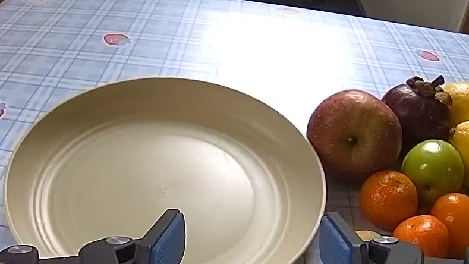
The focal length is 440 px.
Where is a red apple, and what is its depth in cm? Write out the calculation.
Pixel: (353, 133)
Endpoints: (333, 94), (377, 171)
Apparent size = √((377 − 333)² + (171 − 94)²) = 89 px
True size ≈ 5.8 cm
Depth = focal length × true size / apparent size = 440 × 5.8 / 89 = 28.7 cm
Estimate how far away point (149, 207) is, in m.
0.265
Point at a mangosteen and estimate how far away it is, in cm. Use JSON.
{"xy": [417, 108], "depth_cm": 31.0}
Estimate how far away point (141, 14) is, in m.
0.491
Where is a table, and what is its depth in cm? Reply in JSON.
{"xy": [200, 46], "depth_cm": 44.5}
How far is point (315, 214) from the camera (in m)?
0.247
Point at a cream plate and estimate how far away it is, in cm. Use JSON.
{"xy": [117, 129], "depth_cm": 31.4}
